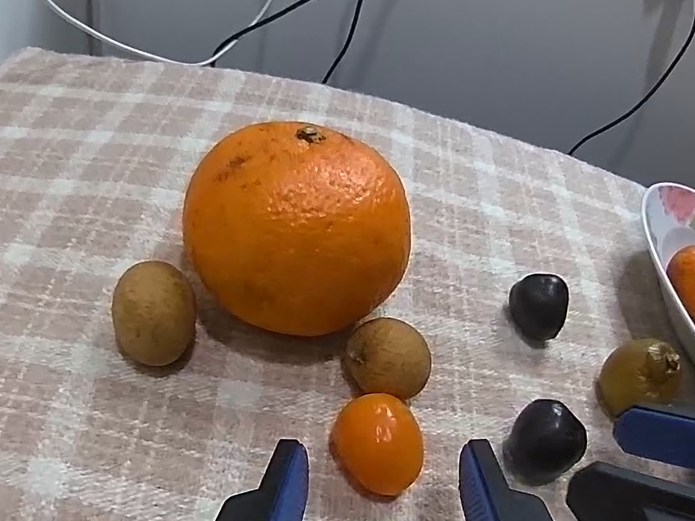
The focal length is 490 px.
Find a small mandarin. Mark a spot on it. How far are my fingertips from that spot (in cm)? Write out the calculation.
Where the fingertips would meet: at (383, 455), depth ≈ 13.1 cm
Small mandarin: at (378, 446), depth ≈ 12.8 cm
Forward = object depth − fingertip depth = 12.8 − 13.1 = -0.3 cm
Right of the fingertips ≈ -0.1 cm
Down from the fingertips ≈ -0.3 cm
Straight-line distance = √(forward² + right² + down²) = √((-0.3)² + (-0.1)² + (-0.3)²) = 0.4 cm
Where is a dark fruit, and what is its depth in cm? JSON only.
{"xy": [546, 443], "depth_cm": 14.4}
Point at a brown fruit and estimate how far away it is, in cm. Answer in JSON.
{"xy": [152, 309], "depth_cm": 12.4}
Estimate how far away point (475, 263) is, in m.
0.207
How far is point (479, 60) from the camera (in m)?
0.389
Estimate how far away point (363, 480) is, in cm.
12.9
